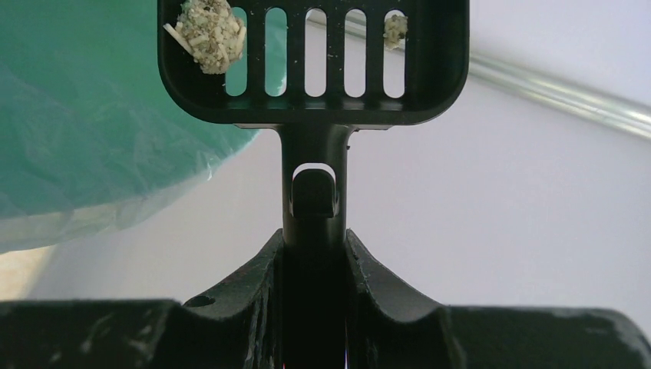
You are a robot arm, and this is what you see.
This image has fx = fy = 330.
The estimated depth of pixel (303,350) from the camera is 0.11 m.
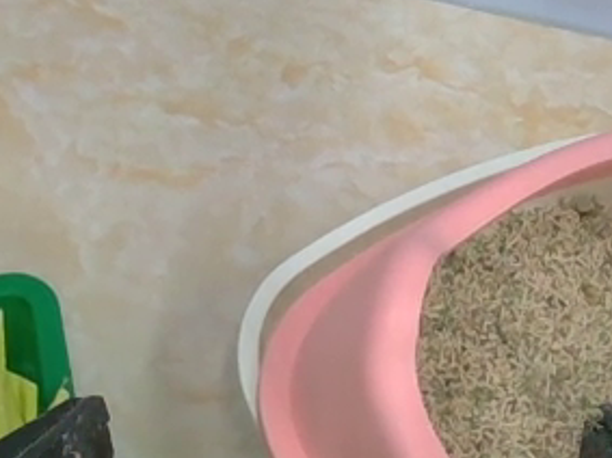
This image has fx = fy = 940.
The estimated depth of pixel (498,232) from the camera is 0.48 m.
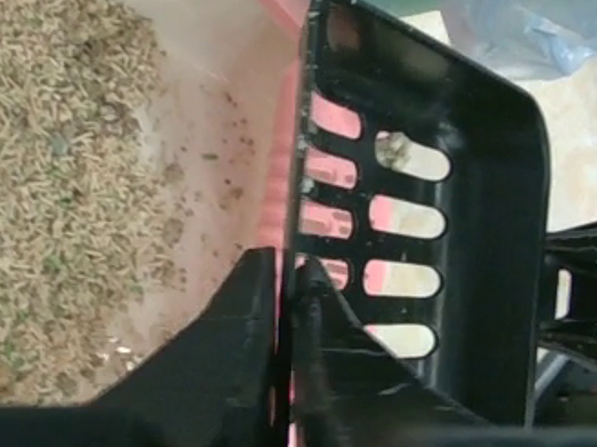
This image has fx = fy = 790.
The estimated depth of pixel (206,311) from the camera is 0.11 m.
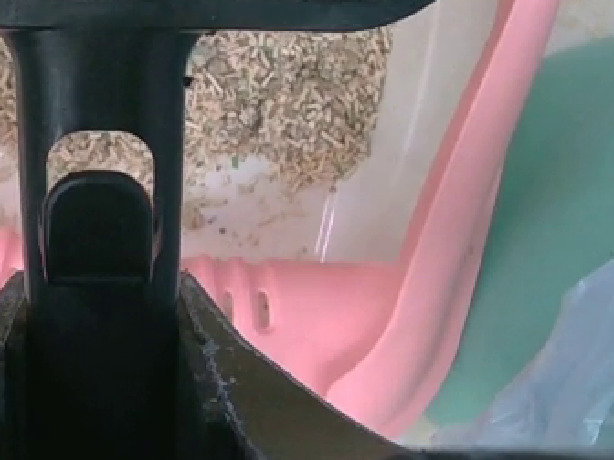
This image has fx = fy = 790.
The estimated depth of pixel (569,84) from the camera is 0.32 m.
